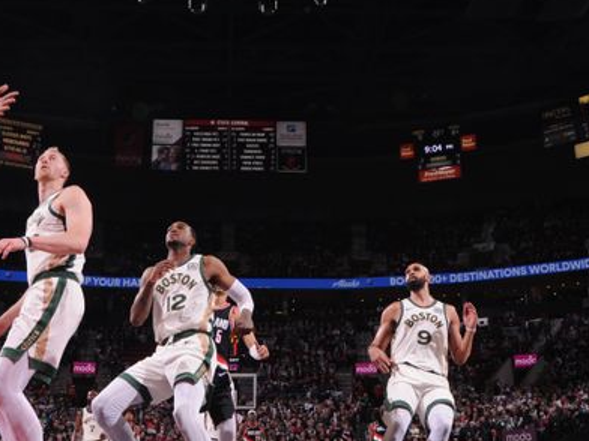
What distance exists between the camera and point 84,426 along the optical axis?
48.2 feet

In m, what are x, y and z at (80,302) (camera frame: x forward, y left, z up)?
(5.47, 1.32, -0.50)

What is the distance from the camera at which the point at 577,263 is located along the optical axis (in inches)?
1210

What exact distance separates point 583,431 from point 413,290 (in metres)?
18.0

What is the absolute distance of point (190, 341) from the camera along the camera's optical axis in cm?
649

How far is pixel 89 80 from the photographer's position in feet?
95.0

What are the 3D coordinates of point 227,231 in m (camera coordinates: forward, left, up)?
(35.40, 2.67, -0.43)

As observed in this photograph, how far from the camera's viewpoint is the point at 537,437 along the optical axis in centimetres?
2512

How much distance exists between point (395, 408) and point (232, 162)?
19.9 m

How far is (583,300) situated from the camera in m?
33.0

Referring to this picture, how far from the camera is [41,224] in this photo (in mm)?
5416

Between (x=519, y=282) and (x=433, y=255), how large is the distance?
10.9 ft

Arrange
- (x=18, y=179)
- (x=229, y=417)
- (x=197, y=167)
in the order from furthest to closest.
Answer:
(x=18, y=179) > (x=197, y=167) > (x=229, y=417)

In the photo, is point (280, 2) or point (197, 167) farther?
point (197, 167)

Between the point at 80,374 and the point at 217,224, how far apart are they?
26.8ft

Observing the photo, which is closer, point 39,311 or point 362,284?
point 39,311

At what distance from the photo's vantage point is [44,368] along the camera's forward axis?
17.1 ft

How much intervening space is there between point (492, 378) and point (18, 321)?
91.7 ft

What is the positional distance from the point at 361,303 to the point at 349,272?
7.52 feet

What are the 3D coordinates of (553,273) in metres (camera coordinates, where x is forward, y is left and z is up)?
(31.27, -8.97, -1.81)

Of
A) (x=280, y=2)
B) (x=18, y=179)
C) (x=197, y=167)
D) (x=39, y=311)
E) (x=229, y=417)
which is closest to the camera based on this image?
(x=39, y=311)

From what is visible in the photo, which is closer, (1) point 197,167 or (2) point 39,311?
(2) point 39,311

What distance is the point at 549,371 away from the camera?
99.5 feet
